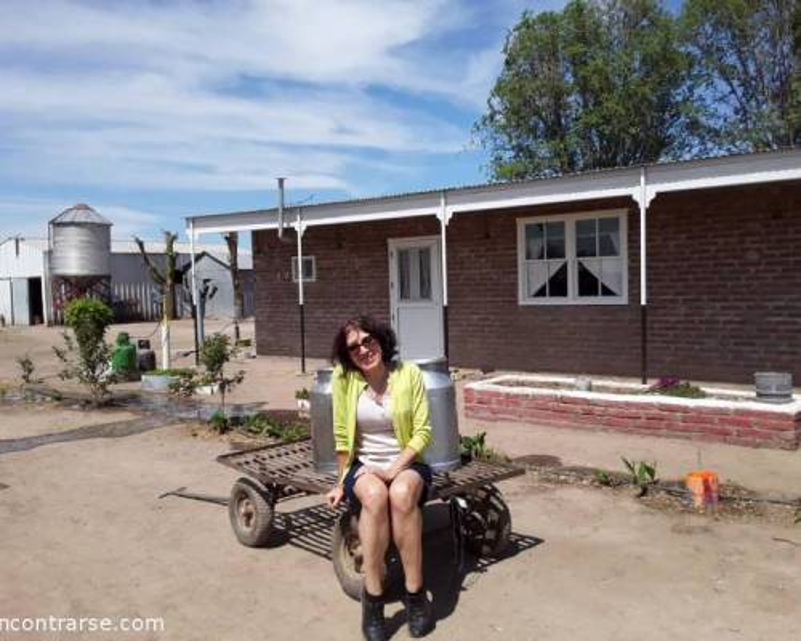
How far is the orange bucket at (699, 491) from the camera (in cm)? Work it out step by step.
Edge pixels: (701, 470), (701, 508)
Physical span ≈ 25.5 cm
Apparent span = 508 - 470 = 38 px
Focal length ≈ 770 px
Distance from the camera = focal length · physical span / apparent span = 770 · 25.5 / 38 = 516.7 cm
